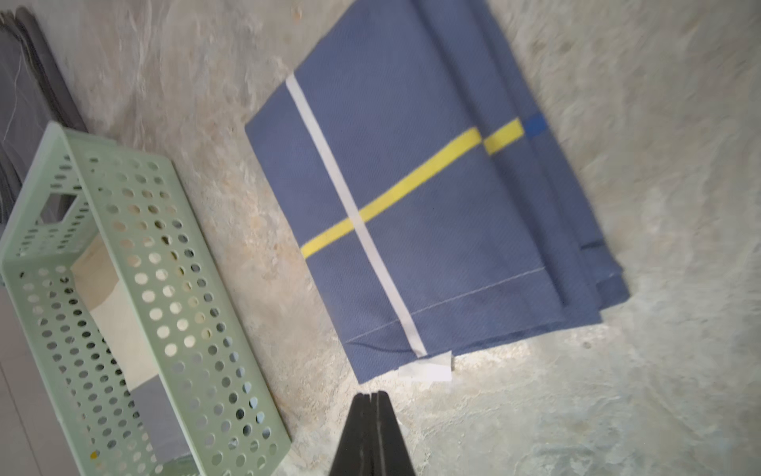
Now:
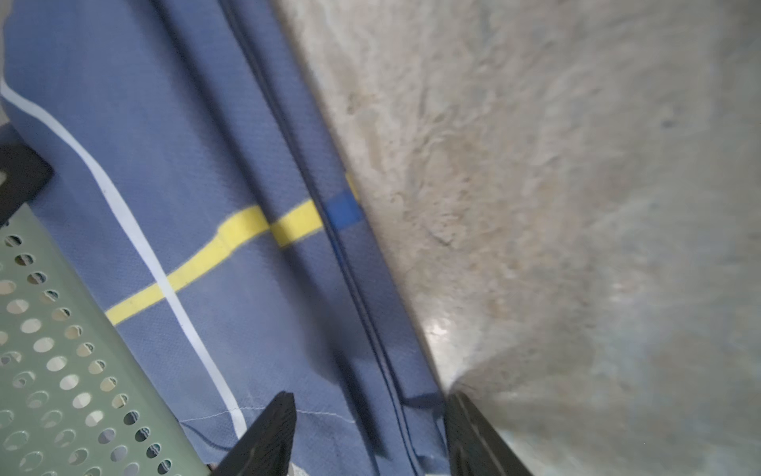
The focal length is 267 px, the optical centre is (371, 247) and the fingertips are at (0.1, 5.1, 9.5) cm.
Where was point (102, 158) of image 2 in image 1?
[325, 126]
